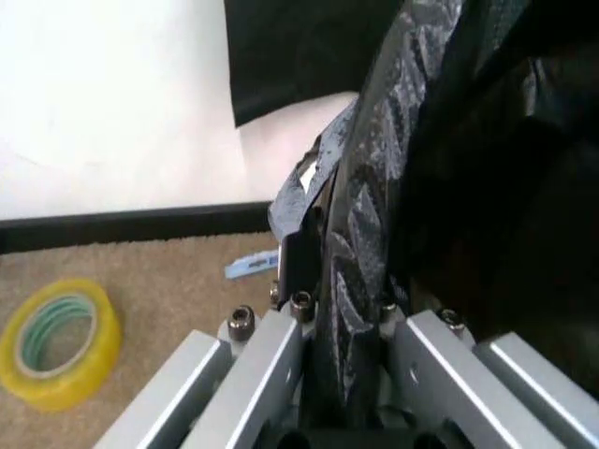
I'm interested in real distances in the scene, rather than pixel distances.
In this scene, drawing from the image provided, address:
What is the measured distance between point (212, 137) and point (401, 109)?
0.373 meters

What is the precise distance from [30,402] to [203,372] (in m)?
0.415

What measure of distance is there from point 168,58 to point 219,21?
0.069 m

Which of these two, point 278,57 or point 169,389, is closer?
point 169,389

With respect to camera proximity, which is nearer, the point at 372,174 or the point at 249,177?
the point at 372,174

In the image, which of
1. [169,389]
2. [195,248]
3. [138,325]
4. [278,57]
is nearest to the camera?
[169,389]

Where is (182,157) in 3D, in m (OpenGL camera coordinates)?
(-0.164, 0.073, -0.428)

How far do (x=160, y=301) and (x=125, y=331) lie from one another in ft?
0.177

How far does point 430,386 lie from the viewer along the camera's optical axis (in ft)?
0.249

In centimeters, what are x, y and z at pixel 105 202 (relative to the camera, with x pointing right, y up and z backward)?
(-29.0, 2.7, -45.0)

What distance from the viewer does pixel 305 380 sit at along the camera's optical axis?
95 mm

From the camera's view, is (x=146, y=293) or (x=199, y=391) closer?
(x=199, y=391)

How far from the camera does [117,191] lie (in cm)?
44.2

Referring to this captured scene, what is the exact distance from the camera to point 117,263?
477 mm

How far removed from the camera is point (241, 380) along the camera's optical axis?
0.069 m

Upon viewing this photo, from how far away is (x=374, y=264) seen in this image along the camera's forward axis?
8.4 cm

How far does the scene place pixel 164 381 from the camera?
70 mm

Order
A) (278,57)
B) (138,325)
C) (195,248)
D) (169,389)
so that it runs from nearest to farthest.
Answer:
(169,389)
(278,57)
(138,325)
(195,248)

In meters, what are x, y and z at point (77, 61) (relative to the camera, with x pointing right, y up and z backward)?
(-0.242, 0.135, -0.327)

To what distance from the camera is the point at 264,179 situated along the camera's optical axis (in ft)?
1.576

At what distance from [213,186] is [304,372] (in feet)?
1.334

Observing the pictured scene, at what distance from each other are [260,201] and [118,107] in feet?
0.742

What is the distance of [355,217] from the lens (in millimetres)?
83
